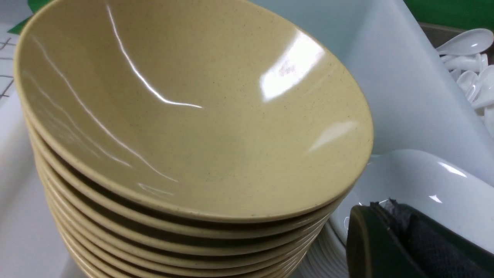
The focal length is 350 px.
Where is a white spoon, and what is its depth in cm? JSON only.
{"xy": [474, 41], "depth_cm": 60.1}
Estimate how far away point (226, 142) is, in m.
0.292
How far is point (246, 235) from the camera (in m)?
0.162
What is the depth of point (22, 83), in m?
0.171
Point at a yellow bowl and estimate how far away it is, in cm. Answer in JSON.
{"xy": [189, 99], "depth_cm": 30.5}
